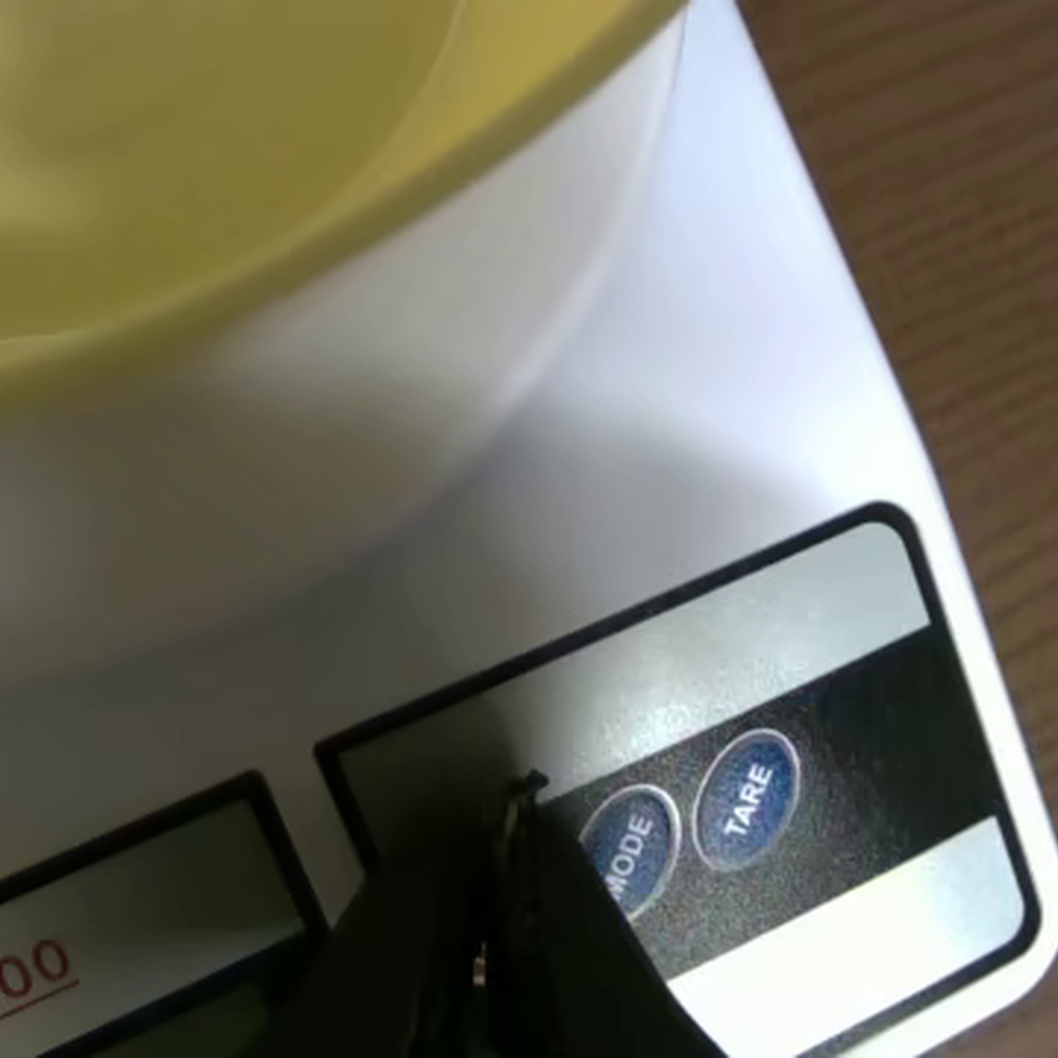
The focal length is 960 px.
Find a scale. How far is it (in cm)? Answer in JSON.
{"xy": [665, 618], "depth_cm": 9.9}
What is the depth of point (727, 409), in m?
0.100
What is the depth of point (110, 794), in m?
0.089
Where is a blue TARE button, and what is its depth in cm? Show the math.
Location: (750, 789)
Edge pixels: (713, 864), (778, 735)
Span in the image = √((778 − 713)² + (864 − 735)²) = 144 px
Real span ≈ 1.5 cm
Distance = focal length × real span / span in the image = 960 × 1.5 / 144 = 10.0 cm
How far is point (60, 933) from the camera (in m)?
0.089
